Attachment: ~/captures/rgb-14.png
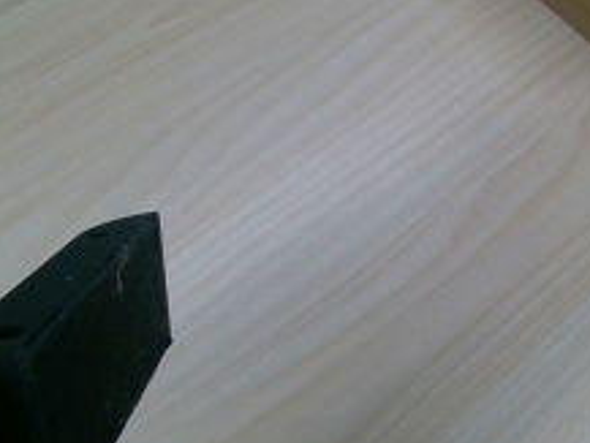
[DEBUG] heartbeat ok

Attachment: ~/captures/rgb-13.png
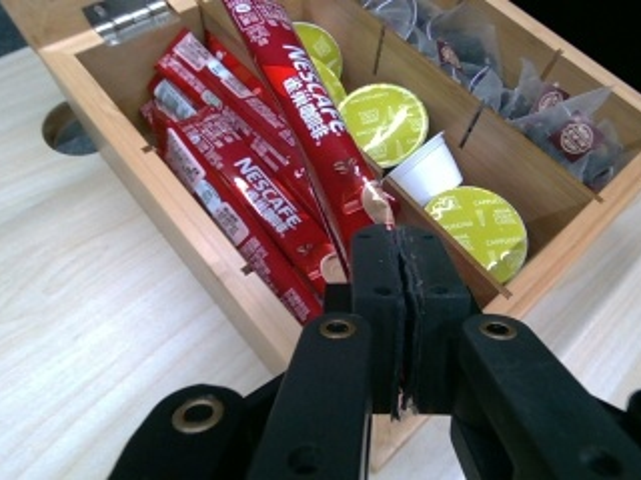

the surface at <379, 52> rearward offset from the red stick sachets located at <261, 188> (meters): 0.06
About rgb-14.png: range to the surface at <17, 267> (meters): 0.23
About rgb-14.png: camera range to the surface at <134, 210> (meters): 0.24
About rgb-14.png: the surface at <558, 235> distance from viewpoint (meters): 0.22
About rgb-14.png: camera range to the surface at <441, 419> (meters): 0.19
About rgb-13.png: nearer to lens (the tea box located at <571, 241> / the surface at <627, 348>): tea box located at <571, 241>
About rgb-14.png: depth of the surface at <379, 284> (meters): 0.22
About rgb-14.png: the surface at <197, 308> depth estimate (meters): 0.22
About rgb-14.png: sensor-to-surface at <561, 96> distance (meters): 0.25
